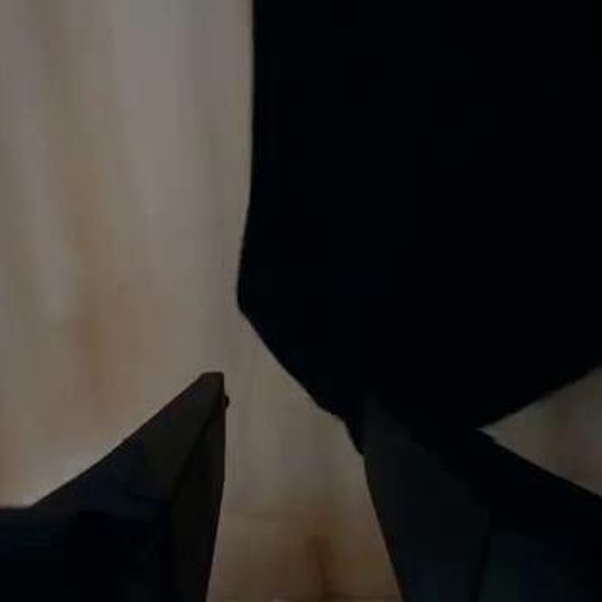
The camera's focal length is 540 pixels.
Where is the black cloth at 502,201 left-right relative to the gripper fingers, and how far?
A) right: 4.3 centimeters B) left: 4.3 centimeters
A)
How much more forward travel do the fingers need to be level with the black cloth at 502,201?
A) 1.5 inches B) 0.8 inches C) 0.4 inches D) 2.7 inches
B)
